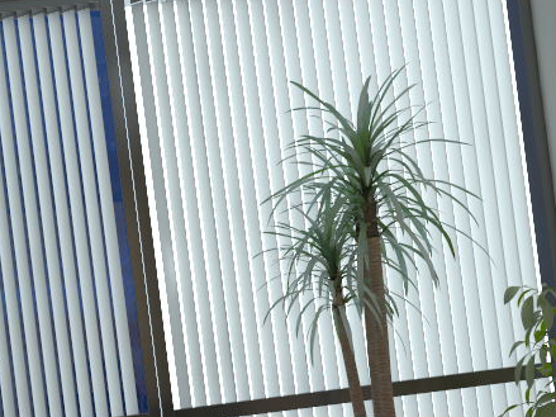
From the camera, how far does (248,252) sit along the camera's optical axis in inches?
240

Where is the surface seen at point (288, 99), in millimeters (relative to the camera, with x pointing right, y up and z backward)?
(49, 585, -6144)

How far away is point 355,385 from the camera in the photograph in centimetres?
530

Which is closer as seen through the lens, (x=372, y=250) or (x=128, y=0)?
(x=372, y=250)

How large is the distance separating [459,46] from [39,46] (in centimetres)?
228

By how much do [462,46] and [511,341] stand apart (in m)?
1.63

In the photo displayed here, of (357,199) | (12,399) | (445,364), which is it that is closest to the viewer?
(357,199)

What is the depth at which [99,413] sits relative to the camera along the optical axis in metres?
5.87

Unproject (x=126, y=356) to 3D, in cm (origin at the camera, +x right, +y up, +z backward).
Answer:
(-81, -79, -591)

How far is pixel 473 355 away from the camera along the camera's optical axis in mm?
6202

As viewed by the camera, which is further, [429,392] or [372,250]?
[429,392]

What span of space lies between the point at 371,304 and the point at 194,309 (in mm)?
1031

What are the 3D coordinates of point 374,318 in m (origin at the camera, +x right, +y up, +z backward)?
(0.44, -0.51, -5.21)

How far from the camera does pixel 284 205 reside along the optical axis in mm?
6094

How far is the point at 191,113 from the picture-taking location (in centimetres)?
610

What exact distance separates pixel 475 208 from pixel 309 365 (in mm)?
1250

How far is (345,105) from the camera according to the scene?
620 cm

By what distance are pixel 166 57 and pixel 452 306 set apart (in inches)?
81.5

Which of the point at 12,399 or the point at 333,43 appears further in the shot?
the point at 333,43

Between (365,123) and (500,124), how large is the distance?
4.84 feet

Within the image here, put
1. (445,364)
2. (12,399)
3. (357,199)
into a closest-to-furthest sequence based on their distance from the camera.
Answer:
(357,199) < (12,399) < (445,364)

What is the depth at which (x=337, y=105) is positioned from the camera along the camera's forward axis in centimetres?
622

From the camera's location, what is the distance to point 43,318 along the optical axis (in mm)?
5870
